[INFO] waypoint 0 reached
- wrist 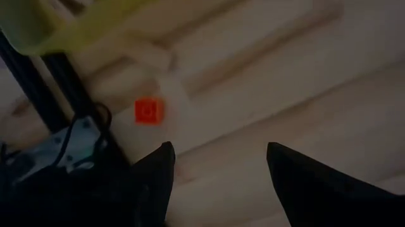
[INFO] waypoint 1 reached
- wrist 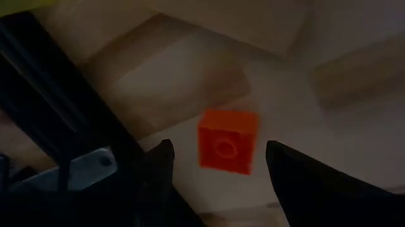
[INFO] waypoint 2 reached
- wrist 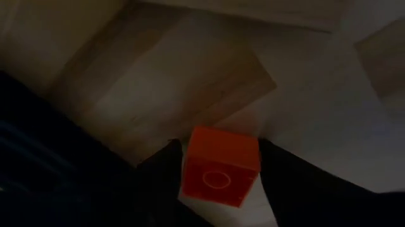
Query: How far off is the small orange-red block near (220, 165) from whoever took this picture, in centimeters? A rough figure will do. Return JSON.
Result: {"answer_cm": 9}
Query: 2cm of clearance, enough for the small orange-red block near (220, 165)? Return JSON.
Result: {"answer": false}
